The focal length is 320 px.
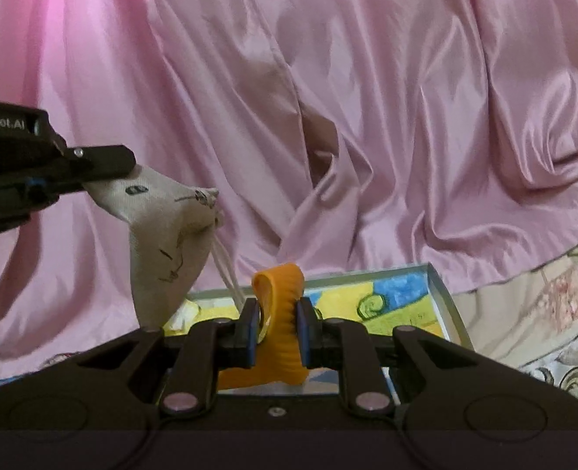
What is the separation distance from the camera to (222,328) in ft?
0.309

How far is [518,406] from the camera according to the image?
0.046 m

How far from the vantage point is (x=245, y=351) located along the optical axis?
0.089 m

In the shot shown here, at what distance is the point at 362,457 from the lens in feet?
0.140

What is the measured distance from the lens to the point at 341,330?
93mm

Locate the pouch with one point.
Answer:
(168, 245)

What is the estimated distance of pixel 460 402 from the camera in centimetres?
5.0

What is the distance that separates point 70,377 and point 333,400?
0.184 feet

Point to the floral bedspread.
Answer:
[543, 315]

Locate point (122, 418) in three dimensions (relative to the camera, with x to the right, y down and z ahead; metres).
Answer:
(-0.029, 0.032, 0.046)

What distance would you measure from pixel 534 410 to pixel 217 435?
60 millimetres

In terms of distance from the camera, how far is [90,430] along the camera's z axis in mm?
43

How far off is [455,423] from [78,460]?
2.55 inches

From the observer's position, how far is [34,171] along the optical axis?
0.386 ft

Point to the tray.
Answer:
[443,298]

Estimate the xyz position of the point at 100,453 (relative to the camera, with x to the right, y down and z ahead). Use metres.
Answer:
(-0.032, 0.037, 0.039)
